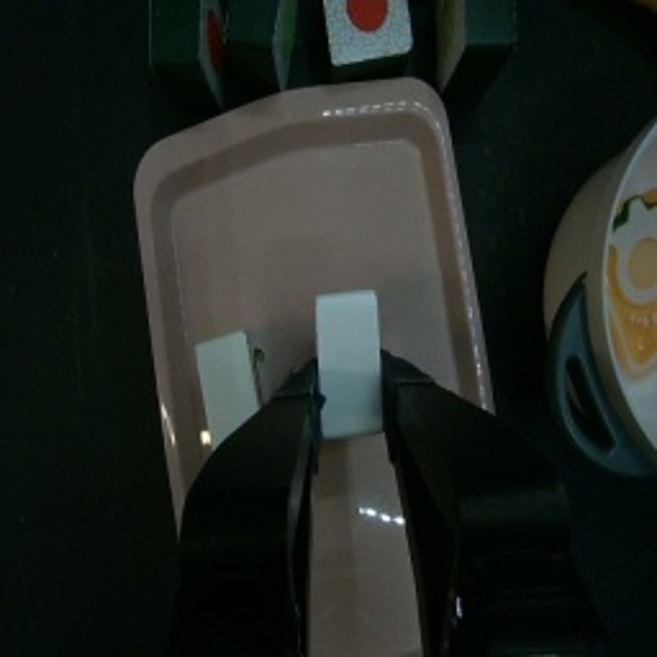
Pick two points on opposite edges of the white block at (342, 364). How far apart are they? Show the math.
Real size ≈ 1.9 cm
Edges: (318, 366), (377, 362)
Apparent size = √((377 - 318)² + (366 - 362)²) = 59 px
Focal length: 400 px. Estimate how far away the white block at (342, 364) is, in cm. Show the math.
Distance from the camera = focal length × real size / apparent size = 400 × 1.9 / 59 = 12.9 cm
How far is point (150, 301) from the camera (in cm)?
19.5
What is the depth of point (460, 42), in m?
0.173
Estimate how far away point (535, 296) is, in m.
0.204
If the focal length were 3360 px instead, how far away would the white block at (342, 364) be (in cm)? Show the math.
Distance from the camera = focal length × real size / apparent size = 3360 × 1.9 / 59 = 108.2 cm
